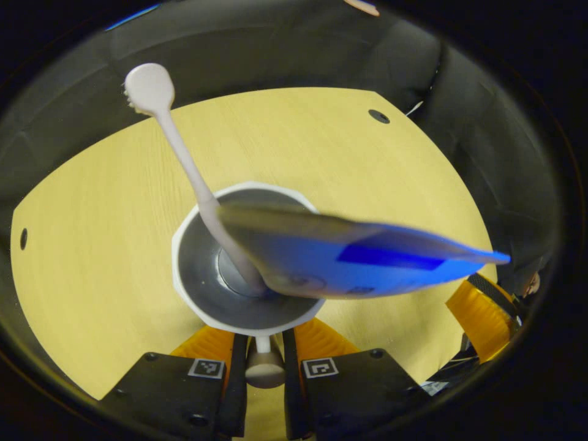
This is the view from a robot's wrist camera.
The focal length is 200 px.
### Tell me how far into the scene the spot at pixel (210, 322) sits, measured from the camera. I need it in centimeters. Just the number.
8

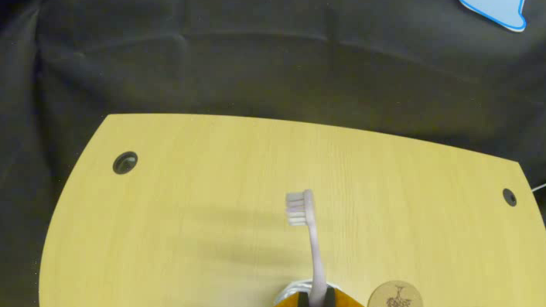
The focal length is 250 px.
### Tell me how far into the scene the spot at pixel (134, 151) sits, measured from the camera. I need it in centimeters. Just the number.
47

